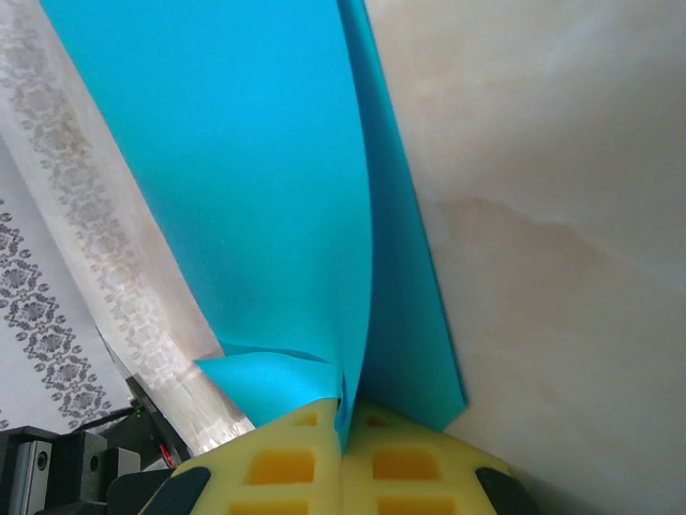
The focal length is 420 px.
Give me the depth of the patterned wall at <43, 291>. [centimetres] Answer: Roughly 66.2 cm.
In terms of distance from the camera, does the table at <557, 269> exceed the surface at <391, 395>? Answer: No
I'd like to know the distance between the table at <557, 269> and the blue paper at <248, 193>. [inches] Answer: approx 2.5 in
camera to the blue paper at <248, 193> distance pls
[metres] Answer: The camera is 0.090 m from the blue paper at <248, 193>.
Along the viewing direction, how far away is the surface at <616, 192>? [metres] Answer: About 0.037 m.
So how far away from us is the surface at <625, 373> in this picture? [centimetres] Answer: It's roughly 4.4 cm from the lens.
